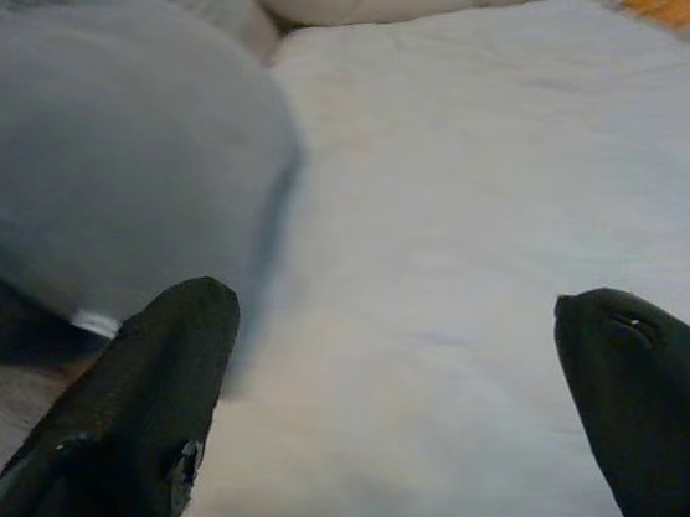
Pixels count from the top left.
1. Say which is nearer to the lens: point (188,222) or point (613,37).
point (188,222)
2. Say which is nearer to the lens: point (125,114) or point (220,16).
point (125,114)
3. Say which is nearer to the lens: point (135,107) or point (287,124).
point (135,107)
4. Give me the depth of point (6,346). Give it in cm. Digits only.
30.3
5. In the actual world, point (220,16) is how far from point (6,346)? Give it in cm. Digits only.
69.8
